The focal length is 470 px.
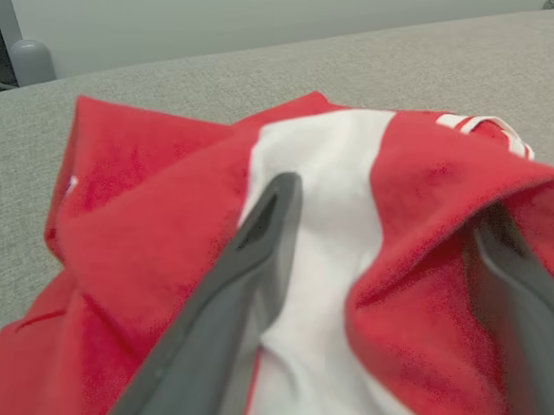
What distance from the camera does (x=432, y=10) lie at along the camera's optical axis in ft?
2.583

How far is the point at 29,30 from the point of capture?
1.845 feet

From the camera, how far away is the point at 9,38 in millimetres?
558

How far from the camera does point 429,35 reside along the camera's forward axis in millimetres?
401

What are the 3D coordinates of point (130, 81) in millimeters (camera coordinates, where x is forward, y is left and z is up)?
(343, 100, 88)

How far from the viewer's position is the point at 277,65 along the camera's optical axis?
1.165ft

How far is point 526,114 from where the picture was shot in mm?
304

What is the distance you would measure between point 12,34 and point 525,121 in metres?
0.543

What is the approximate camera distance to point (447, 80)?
335 millimetres

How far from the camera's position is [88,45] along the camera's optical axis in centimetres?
60.0

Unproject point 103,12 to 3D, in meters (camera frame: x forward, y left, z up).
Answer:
(0.579, 0.202, 0.230)

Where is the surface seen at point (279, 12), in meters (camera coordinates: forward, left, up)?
(0.669, -0.002, 0.284)

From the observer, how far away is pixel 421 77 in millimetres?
339

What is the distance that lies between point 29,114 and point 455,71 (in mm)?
295

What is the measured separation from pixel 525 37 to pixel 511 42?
2.4cm
